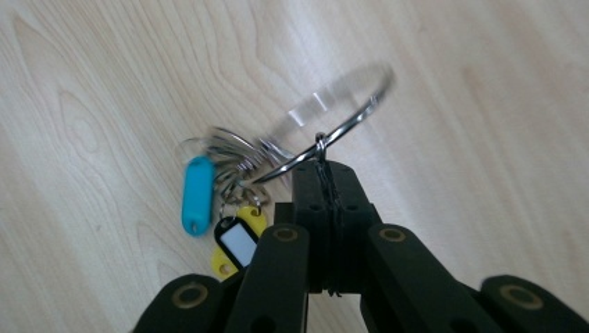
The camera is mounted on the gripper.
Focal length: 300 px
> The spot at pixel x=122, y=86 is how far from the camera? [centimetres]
18.7 cm
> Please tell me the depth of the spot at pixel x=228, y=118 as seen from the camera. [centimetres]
18.6 cm
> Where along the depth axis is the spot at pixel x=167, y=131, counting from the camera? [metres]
0.186 m
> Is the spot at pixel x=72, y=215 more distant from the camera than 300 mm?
No
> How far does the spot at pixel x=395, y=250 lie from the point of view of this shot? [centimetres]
6.7 cm
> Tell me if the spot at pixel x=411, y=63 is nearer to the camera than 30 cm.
Yes
